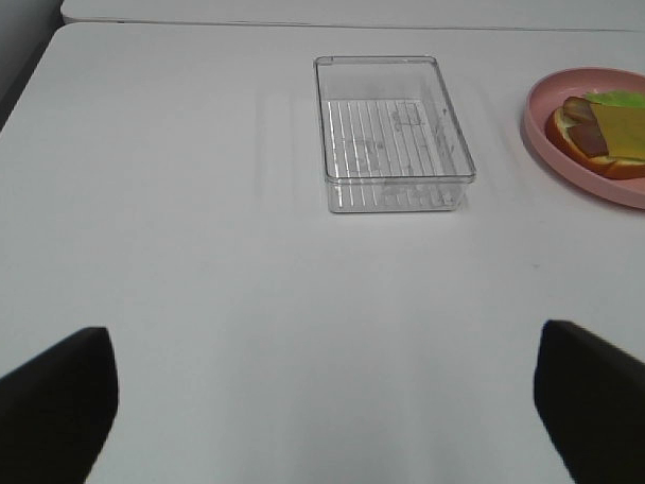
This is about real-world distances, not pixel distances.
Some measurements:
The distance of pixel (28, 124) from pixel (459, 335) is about 18.5 inches.
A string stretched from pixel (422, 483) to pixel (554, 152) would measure 13.3 inches.
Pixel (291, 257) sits 17.6 inches from the camera.
